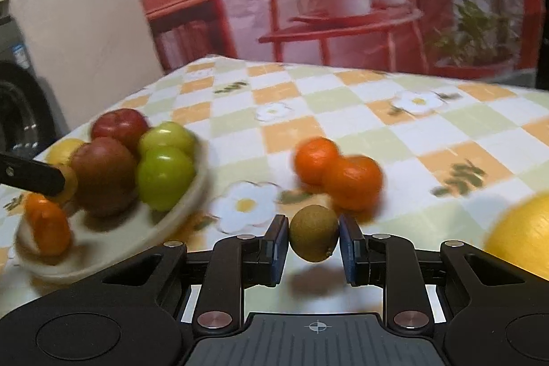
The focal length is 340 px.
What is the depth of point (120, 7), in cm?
96.4
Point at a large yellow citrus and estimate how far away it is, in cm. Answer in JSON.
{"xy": [546, 236], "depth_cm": 10.9}
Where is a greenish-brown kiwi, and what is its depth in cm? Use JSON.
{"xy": [314, 229], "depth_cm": 13.7}
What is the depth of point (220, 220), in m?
0.227
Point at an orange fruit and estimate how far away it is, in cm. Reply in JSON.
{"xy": [49, 229], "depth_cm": 19.1}
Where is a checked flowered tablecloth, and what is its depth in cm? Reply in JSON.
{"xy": [464, 122], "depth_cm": 28.6}
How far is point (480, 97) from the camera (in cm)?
32.2
